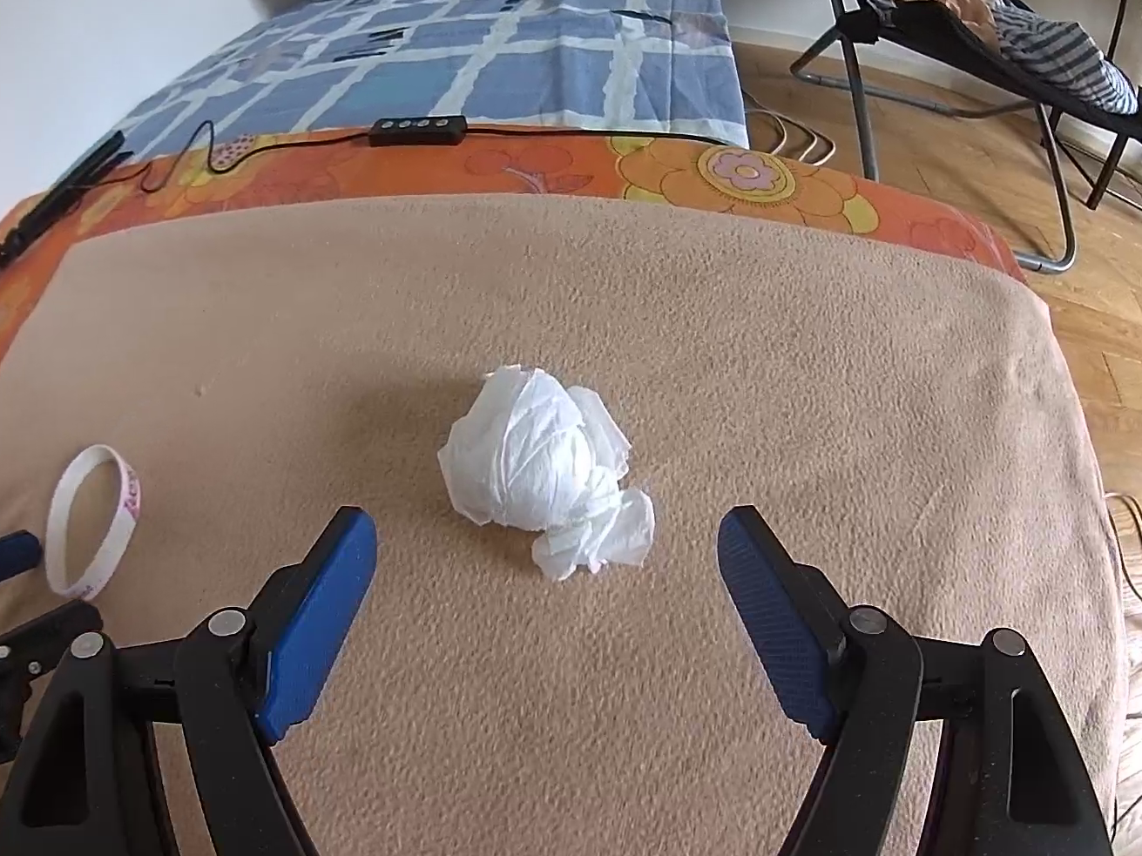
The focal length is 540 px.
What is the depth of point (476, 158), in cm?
30.2
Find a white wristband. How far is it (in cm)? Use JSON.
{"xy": [105, 567], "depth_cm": 14.4}
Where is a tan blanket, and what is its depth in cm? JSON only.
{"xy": [512, 744], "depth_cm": 11.8}
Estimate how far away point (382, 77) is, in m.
0.469
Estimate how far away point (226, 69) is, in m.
0.606
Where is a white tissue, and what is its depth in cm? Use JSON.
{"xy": [537, 457], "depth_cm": 13.5}
